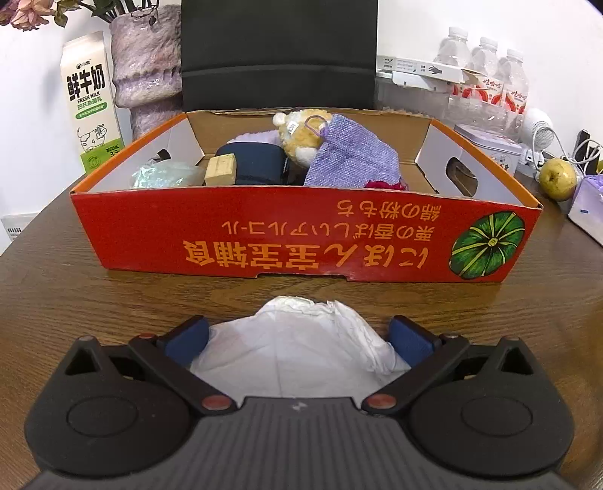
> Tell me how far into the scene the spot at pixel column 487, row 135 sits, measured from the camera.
12.6 in
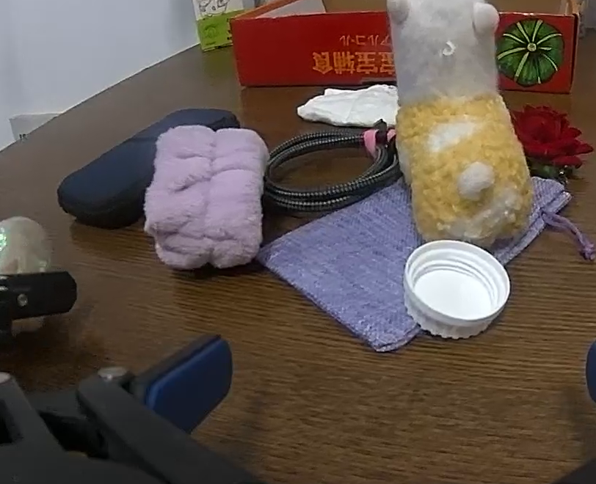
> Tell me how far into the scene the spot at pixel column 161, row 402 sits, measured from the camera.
4.0 in
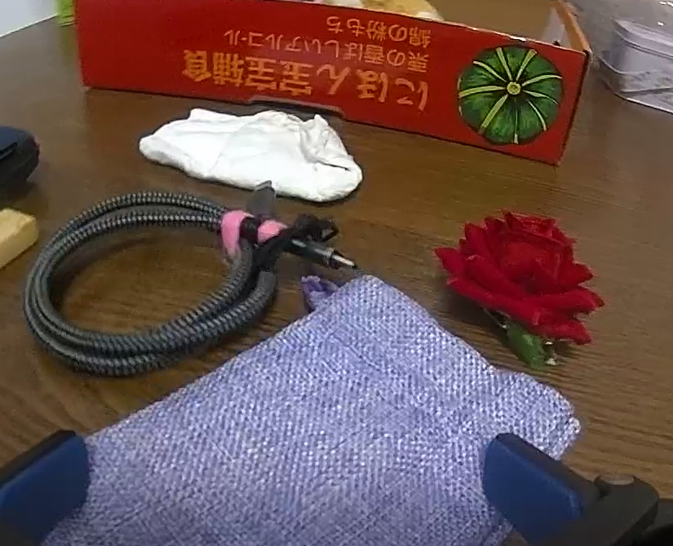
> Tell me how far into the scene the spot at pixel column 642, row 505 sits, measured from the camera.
3.1 in
